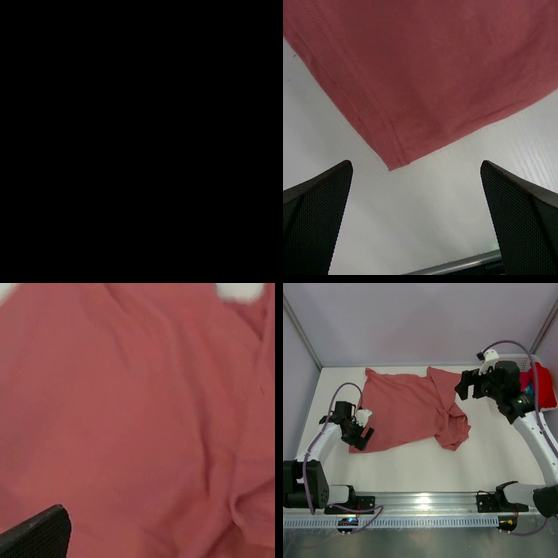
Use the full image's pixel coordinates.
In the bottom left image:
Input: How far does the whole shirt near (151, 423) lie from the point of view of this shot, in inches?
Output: 19.8 inches
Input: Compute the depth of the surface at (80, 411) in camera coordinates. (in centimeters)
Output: 54.1 centimeters
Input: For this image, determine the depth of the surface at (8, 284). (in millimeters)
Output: 674 millimeters
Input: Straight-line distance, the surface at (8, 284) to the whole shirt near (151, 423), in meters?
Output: 0.333 meters
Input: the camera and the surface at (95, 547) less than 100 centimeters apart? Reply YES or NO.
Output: YES
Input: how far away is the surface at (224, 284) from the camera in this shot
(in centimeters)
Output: 56.8 centimeters
